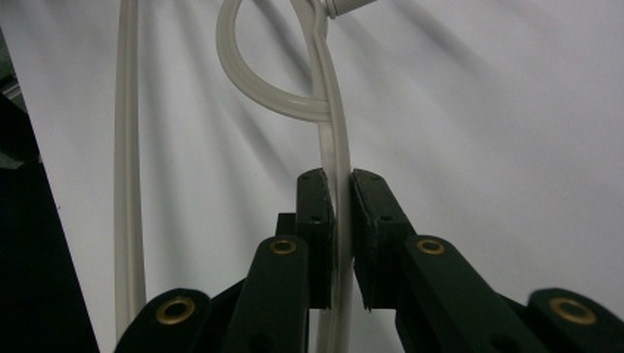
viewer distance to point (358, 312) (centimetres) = 14
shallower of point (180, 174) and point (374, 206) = point (374, 206)
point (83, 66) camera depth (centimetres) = 22
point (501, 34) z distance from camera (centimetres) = 18
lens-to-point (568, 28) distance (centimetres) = 18
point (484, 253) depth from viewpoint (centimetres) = 14
